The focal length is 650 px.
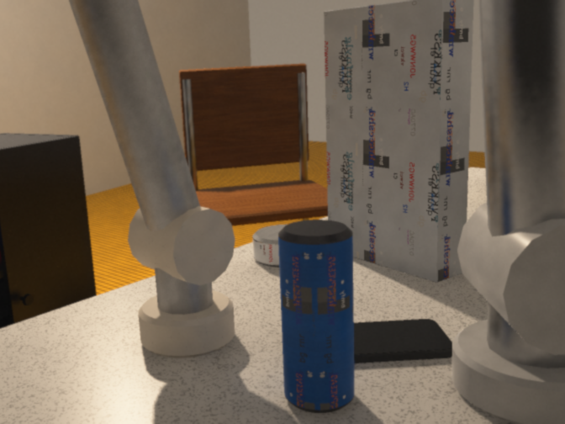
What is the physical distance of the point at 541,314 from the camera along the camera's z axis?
0.434 metres

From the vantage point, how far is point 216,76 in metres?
2.065

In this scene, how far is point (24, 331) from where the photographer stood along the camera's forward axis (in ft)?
2.069

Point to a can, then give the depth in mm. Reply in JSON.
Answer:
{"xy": [317, 314], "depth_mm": 452}

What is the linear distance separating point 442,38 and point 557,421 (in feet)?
1.286

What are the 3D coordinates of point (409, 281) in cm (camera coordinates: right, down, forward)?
(14.3, 7.8, 74.0)

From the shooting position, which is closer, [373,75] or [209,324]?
[209,324]

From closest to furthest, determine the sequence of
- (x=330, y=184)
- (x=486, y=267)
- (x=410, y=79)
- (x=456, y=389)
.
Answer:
(x=486, y=267)
(x=456, y=389)
(x=410, y=79)
(x=330, y=184)

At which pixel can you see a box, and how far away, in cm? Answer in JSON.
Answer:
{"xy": [400, 130], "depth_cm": 73.5}

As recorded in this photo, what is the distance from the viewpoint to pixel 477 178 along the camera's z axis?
4.267 ft

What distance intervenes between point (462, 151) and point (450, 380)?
294mm

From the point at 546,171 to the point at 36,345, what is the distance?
46.2cm

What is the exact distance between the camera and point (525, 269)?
0.426 meters

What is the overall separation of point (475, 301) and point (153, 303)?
1.073 feet

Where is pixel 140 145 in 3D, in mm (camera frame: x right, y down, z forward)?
(-115, -54, 519)

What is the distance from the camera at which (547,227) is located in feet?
1.400

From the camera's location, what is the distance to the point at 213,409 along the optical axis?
482 millimetres

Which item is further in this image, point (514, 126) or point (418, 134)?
point (418, 134)

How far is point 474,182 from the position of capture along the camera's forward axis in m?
1.262
